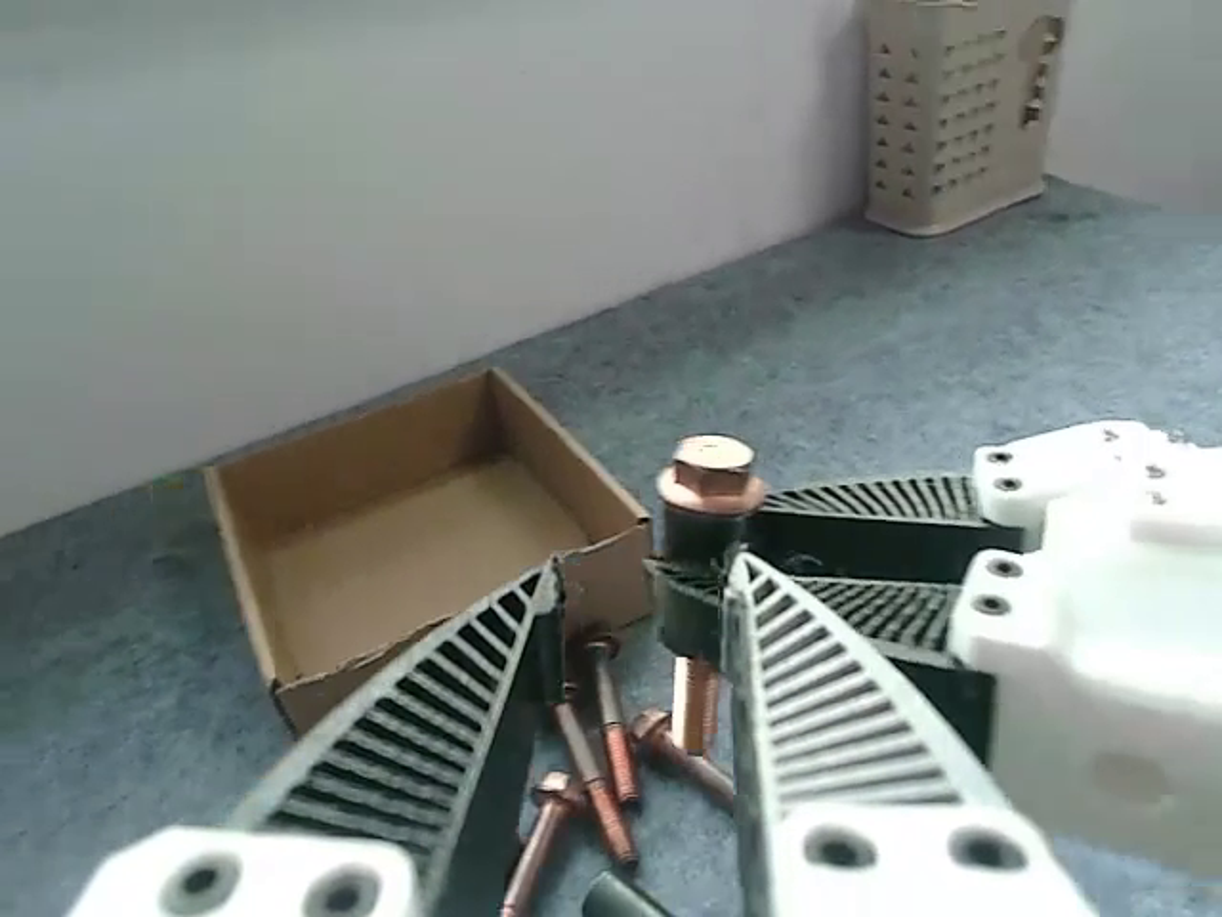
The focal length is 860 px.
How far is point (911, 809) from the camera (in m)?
0.077
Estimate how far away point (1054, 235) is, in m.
0.627
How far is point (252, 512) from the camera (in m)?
0.416
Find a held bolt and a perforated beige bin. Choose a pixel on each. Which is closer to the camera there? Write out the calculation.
Held bolt: at (707, 490), depth ≈ 16.2 cm
Perforated beige bin: at (955, 106), depth ≈ 59.1 cm
Compare the depths: 16.2 < 59.1
Answer: held bolt
